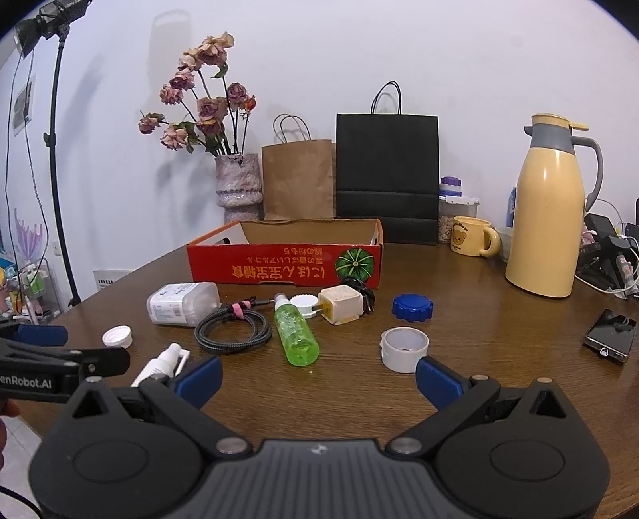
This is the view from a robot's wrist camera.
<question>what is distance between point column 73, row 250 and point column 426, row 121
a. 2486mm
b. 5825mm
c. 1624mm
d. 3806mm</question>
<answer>c.</answer>
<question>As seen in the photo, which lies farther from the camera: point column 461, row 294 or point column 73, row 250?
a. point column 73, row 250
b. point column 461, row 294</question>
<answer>a.</answer>
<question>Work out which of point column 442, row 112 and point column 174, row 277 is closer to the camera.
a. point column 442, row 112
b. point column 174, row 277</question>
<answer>b.</answer>
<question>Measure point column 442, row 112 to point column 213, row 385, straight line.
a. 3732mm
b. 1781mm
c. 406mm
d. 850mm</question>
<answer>d.</answer>
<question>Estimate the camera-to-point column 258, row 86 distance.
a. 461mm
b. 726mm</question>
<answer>b.</answer>
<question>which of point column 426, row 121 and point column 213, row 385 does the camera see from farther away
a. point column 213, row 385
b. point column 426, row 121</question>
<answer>b.</answer>
